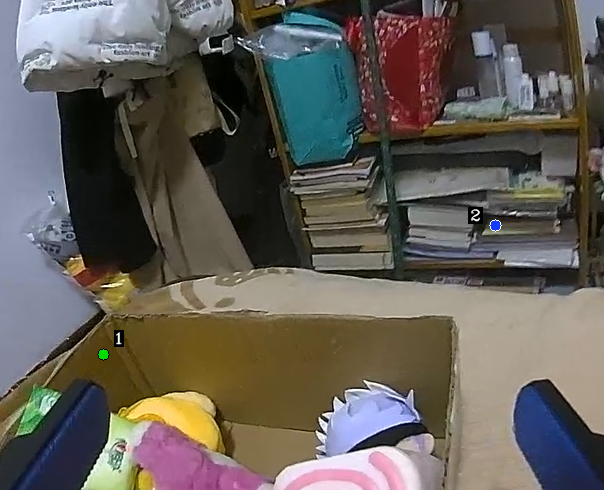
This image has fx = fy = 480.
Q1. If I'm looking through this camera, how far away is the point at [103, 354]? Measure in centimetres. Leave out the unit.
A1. 33

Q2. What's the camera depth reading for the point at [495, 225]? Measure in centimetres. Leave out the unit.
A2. 105

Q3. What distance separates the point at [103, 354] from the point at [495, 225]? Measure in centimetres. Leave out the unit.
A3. 94

